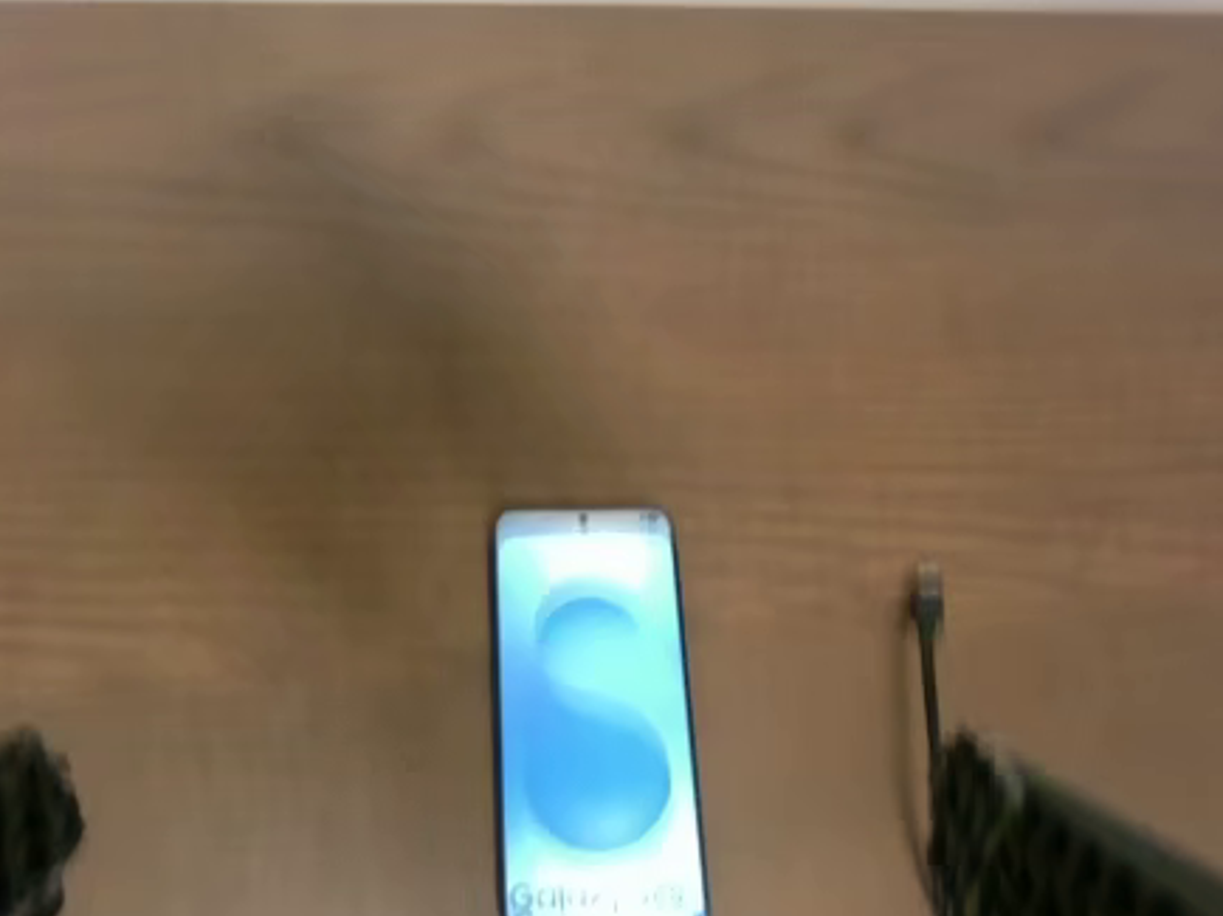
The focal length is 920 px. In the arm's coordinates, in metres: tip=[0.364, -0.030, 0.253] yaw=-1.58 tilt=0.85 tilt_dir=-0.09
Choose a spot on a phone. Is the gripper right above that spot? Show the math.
Phone: at (601, 832)
Where the gripper would land: (433, 833)
Error right in the image ≈ 0.061 m
Error up in the image ≈ 0.001 m
Image right, in the arm's axes = (cos(yaw), sin(yaw)) = (cos(-1.58), sin(-1.58)) = (-0.009, -1.000)
Image up, in the arm's axes = (-sin(yaw), cos(yaw)) = (1.000, -0.009)
Move = error right × image right + error up × image up = 0.061 × (-0.009, -1.000) + 0.001 × (1.000, -0.009) = (0.000, -0.061) m
Goal = tip + move = (0.364, -0.030) + (0.000, -0.061) = (0.364, -0.091) m
Length of the move = √(0.000² + (-0.061)²) = 0.061 m
Lined up (within 0.02 m)? 0.061 ≥ 0.02, so no
